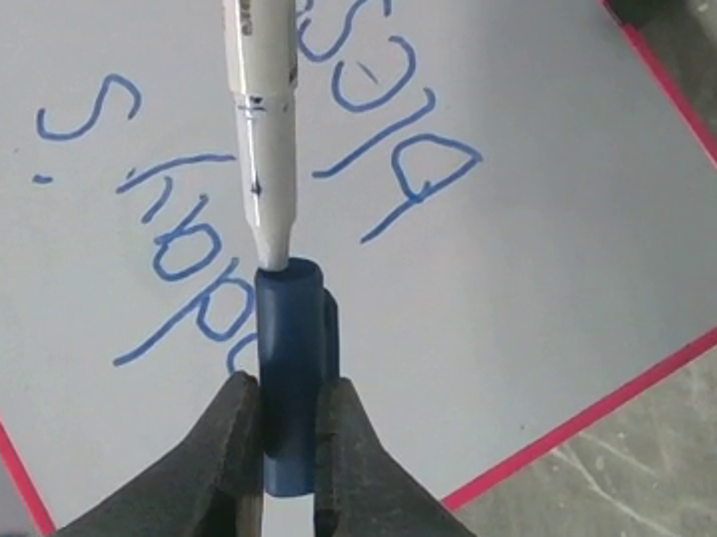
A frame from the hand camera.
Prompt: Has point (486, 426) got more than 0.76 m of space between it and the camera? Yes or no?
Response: No

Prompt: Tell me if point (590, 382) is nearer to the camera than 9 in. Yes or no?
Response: No

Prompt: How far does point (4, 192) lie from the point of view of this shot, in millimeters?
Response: 334 mm

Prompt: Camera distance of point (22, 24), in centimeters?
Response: 34.8 cm

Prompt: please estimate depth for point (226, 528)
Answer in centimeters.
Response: 8.0 cm

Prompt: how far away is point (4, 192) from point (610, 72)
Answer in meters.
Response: 0.247 m

